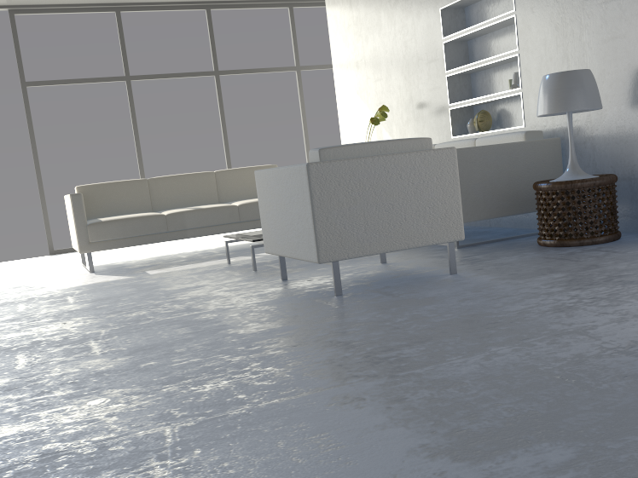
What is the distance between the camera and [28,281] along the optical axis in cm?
557

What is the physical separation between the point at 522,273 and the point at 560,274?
0.19 meters

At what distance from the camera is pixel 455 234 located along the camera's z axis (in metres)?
3.52

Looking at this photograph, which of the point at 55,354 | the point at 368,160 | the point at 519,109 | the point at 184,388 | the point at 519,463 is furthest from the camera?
the point at 519,109

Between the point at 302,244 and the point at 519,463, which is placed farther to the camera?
the point at 302,244

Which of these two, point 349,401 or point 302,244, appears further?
point 302,244

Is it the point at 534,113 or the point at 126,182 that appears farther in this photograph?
the point at 126,182

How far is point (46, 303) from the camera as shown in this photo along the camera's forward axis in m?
4.24

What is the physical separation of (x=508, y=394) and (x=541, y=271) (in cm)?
173

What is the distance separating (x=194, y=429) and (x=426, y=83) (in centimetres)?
489

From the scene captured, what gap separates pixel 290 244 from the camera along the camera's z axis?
3599 millimetres

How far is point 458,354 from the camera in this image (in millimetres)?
2105

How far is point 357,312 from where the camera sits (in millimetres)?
2906

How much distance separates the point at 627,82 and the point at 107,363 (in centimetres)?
316

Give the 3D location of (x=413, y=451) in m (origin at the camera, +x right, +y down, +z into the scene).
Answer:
(0.18, 0.41, 1.44)

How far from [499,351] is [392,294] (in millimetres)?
1140

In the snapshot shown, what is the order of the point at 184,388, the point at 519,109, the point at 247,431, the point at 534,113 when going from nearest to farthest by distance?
the point at 247,431
the point at 184,388
the point at 534,113
the point at 519,109

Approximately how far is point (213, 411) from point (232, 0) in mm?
7287

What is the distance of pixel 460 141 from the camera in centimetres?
538

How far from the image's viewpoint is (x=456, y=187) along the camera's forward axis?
138 inches

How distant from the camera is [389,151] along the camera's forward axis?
11.3ft

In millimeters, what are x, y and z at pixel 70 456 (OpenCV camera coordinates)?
(-545, 478, 1665)

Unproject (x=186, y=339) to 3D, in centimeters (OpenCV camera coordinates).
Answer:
(-49, 37, 279)
